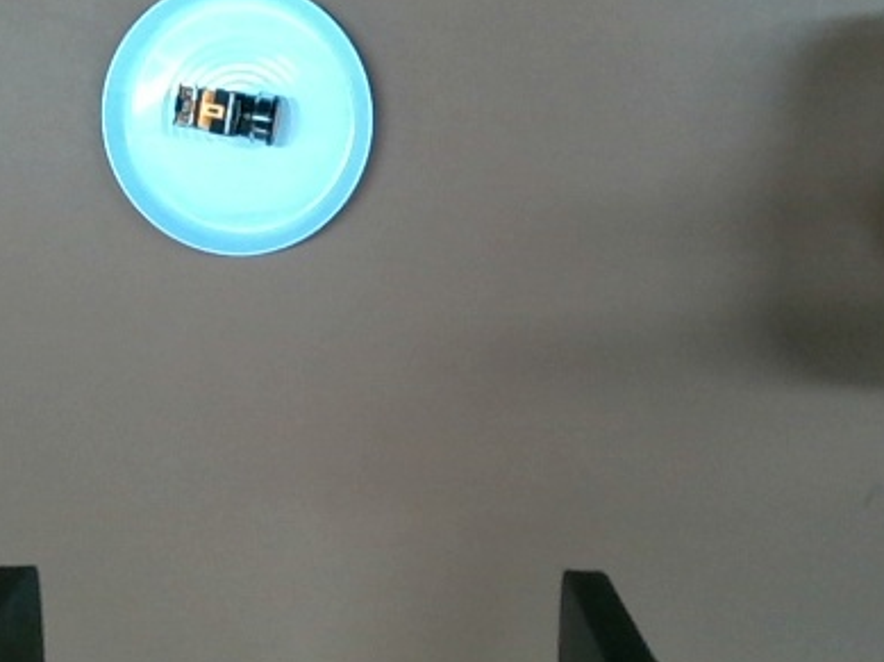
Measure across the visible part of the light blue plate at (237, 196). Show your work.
Physical span ≈ 18.4 cm
Edges: (103, 118), (371, 118)
Span in pixels = 371 − 103 = 268 px
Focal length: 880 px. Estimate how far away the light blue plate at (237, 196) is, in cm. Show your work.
Distance = focal length × physical span / span in pixels = 880 × 18.4 / 268 = 60.4 cm
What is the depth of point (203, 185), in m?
0.617
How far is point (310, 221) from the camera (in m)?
0.610
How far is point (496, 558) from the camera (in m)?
0.661
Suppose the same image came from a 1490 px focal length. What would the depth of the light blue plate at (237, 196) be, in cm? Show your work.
Distance = focal length × physical span / span in pixels = 1490 × 18.4 / 268 = 102.3 cm
